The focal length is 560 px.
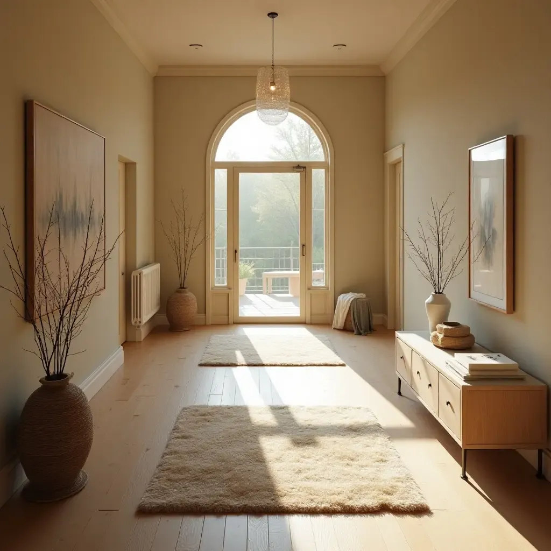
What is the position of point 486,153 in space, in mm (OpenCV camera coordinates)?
(1419, -822, 3764)

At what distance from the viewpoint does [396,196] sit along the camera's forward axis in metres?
7.07

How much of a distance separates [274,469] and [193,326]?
14.8 feet

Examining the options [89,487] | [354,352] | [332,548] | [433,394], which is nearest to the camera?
[332,548]

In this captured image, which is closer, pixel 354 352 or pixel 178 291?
pixel 354 352

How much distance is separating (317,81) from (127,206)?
9.85 feet

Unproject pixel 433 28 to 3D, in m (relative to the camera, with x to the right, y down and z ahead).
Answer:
(1.45, -2.26, 5.13)

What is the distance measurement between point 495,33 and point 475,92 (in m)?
0.44

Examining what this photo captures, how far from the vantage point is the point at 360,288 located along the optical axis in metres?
7.43

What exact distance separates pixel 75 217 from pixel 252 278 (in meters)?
3.81

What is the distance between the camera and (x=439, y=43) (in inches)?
195

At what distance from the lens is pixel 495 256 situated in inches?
143

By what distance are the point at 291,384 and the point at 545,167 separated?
8.52ft

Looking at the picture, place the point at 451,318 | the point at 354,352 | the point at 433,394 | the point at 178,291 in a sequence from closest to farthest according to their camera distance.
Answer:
the point at 433,394
the point at 451,318
the point at 354,352
the point at 178,291

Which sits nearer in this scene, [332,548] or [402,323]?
[332,548]

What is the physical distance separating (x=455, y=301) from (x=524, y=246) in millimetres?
1247

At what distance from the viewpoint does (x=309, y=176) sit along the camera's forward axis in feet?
24.4

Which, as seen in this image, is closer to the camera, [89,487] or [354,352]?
[89,487]

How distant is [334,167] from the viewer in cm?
733

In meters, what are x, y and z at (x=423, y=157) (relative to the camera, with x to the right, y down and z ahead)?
(1.44, -1.15, 5.47)

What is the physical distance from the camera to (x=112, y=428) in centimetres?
370

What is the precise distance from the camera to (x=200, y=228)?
7367mm

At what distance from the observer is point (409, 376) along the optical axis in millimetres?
4078
